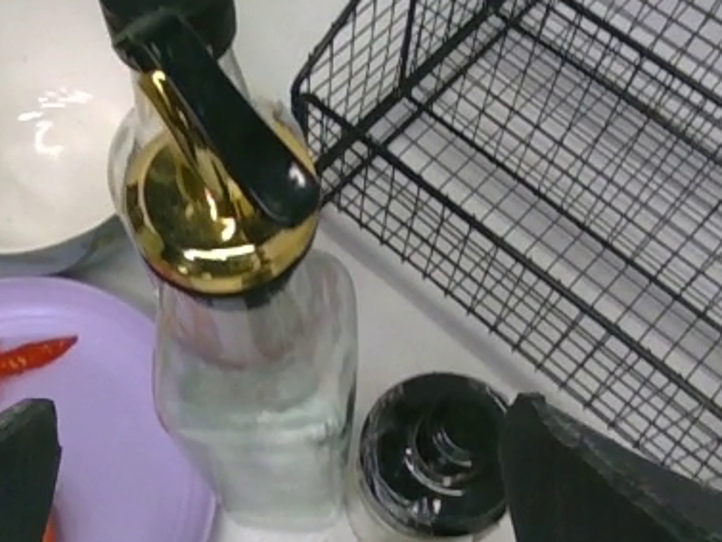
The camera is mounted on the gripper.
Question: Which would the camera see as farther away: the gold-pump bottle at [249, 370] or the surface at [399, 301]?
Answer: surface at [399, 301]

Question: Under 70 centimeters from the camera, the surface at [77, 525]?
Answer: yes

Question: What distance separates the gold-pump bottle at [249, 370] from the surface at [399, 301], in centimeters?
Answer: 23.7

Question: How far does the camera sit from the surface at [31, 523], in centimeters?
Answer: 12.8

